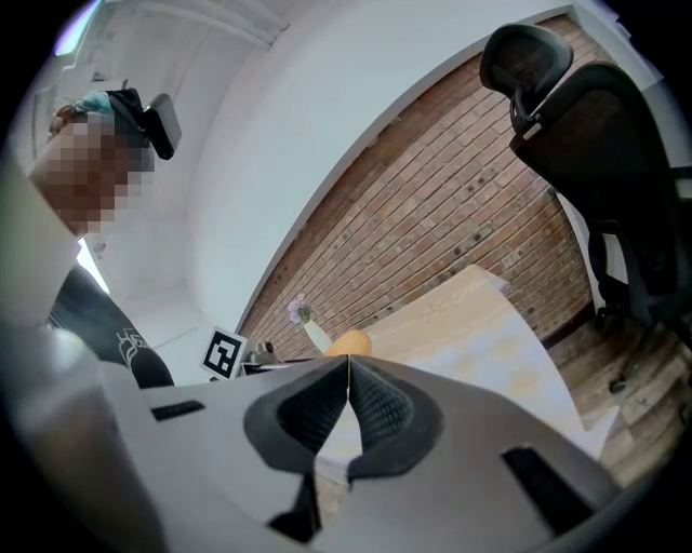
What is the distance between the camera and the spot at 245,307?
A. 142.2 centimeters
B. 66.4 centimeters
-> A
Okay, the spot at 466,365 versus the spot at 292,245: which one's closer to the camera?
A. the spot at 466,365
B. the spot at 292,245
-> A
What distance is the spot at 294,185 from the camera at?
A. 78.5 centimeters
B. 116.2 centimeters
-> A
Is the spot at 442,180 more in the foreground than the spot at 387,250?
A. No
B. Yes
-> B
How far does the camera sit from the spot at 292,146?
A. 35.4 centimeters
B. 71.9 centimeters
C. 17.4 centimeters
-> B
